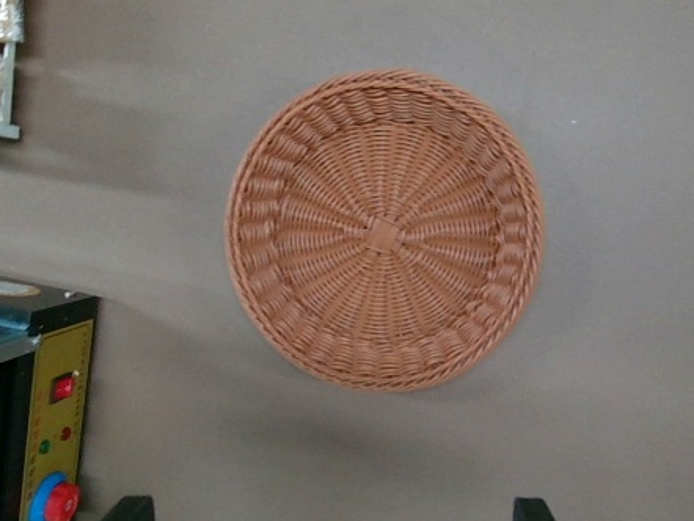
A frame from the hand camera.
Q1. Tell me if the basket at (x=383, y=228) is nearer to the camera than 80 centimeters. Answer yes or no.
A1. yes

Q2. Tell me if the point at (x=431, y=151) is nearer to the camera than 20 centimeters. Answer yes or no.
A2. no

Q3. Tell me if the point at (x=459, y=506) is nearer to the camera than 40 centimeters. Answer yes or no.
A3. no

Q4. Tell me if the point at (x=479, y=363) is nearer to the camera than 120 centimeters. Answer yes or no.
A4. yes

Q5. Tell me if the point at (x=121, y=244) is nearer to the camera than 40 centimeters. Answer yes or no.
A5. no

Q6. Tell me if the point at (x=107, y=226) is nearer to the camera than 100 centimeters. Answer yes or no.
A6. yes

